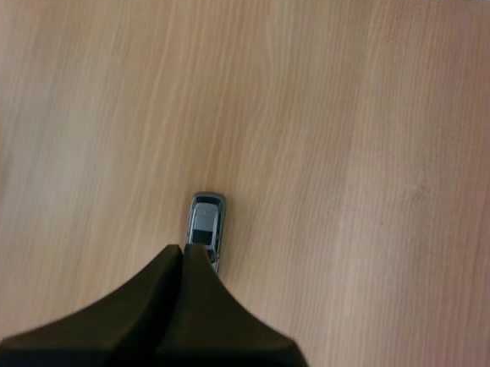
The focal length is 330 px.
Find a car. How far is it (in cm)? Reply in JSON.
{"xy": [208, 205], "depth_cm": 23.6}
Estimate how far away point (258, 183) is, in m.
0.255
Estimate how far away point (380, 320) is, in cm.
24.9
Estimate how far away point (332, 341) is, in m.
0.248
